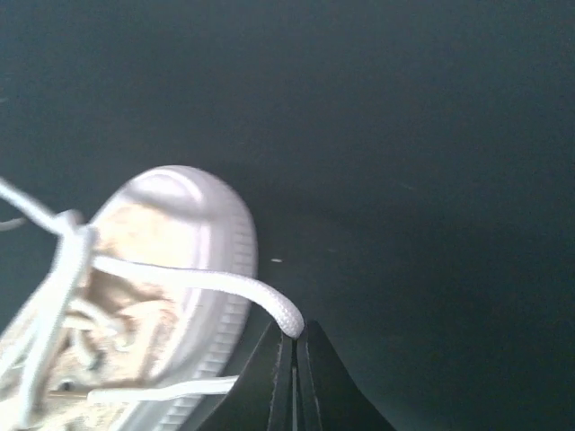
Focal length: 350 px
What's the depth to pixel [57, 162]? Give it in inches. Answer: Looks like 11.2 in.
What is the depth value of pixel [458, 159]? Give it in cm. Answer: Around 19.5 cm.
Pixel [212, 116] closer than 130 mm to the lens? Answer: no
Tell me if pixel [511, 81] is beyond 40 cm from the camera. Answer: no
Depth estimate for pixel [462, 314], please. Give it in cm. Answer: That's 16.6 cm.
